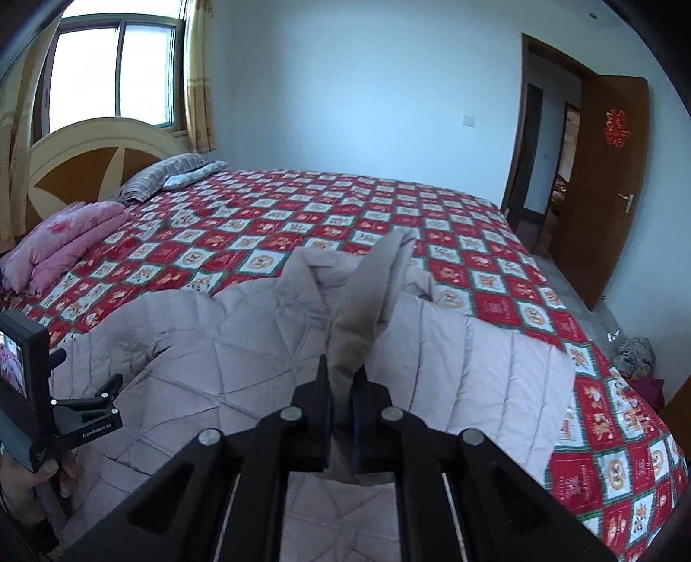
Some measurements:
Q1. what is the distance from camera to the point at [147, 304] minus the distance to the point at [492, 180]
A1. -1453 mm

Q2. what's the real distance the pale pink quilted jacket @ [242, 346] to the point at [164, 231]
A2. 599 mm

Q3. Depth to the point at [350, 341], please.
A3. 103 mm

